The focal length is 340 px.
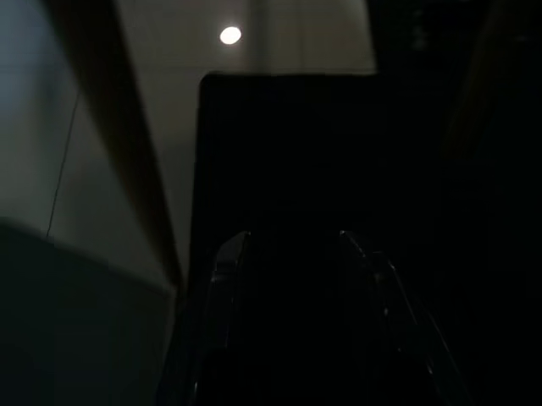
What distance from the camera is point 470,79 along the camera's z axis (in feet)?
1.70

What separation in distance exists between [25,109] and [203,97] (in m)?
0.47

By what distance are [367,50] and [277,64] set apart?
10.56 inches

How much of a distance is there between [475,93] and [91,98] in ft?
1.77

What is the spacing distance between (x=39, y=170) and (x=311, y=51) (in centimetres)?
78.6

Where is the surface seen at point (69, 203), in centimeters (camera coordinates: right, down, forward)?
(-48.9, 0.4, 80.2)

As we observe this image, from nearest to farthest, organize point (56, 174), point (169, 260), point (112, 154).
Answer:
point (112, 154)
point (169, 260)
point (56, 174)

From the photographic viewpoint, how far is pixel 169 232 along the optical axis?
550mm

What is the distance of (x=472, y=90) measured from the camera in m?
0.53

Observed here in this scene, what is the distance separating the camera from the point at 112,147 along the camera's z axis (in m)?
0.33

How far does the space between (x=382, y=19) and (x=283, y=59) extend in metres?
0.34

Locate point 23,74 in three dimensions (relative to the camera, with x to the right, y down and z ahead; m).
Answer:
(-0.677, -0.343, 0.900)

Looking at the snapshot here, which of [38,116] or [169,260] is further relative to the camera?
[38,116]

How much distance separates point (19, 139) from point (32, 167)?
8.8 centimetres

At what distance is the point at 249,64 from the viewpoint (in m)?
0.94

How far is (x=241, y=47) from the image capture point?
3.147 feet

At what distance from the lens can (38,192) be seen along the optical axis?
808 millimetres

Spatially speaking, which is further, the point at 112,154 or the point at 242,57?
the point at 242,57

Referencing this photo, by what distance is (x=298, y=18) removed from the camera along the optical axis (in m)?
1.01

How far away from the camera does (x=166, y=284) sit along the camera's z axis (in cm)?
68.6

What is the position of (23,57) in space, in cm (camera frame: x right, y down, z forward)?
(-68.8, -39.6, 91.5)

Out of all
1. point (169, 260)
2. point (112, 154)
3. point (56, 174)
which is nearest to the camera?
point (112, 154)

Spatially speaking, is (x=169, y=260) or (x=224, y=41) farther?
(x=224, y=41)
